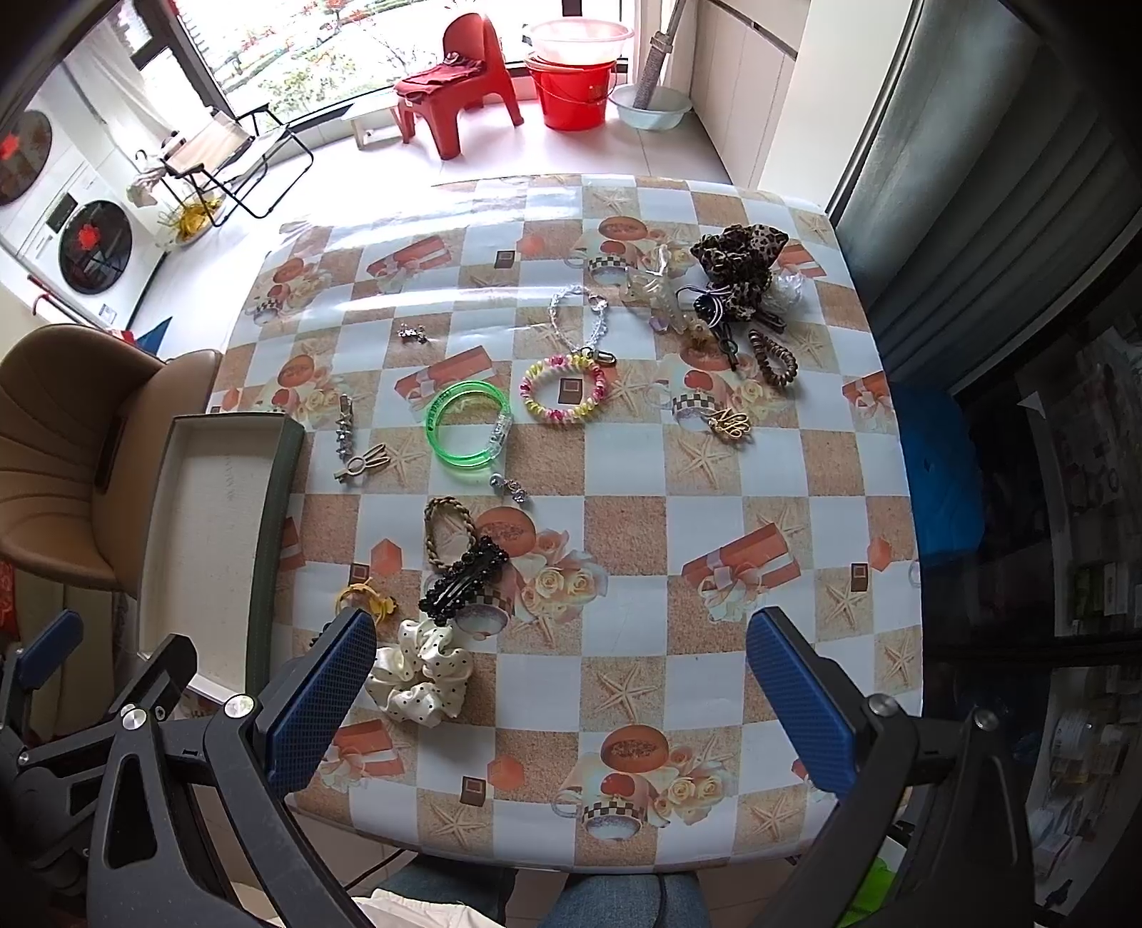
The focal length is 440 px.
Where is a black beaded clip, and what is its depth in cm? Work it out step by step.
Location: (462, 581)
Endpoints: (427, 615), (499, 547)
Size in pixels = √((499 − 427)² + (615 − 547)²) = 99 px
Physical size ≈ 7.8 cm
Depth = focal length × physical size / size in pixels = 440 × 7.8 / 99 = 34.7 cm
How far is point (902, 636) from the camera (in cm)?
29.7
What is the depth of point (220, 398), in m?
0.410
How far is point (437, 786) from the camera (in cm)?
29.1
